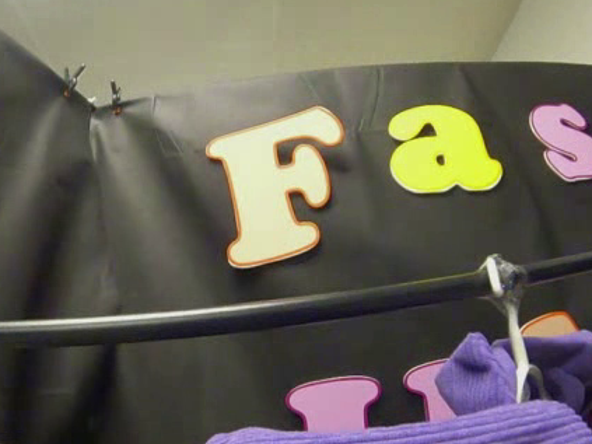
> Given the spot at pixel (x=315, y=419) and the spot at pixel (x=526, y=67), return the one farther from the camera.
I'd go with the spot at pixel (x=526, y=67).
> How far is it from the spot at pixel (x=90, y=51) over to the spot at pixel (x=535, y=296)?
That's roughly 208.1 centimeters.
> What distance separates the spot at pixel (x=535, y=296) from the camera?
That's 68.7 centimeters.
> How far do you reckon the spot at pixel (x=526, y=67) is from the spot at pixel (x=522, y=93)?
That's roughly 14.2 centimeters.
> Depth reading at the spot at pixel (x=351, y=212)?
The depth is 79.6 centimeters.
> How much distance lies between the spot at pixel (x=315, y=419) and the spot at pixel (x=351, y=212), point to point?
About 40.2 centimeters, straight-line.
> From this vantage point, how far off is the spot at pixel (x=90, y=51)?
Around 183.6 centimeters.
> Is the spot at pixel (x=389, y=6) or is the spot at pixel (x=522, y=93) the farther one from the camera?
It's the spot at pixel (x=389, y=6).
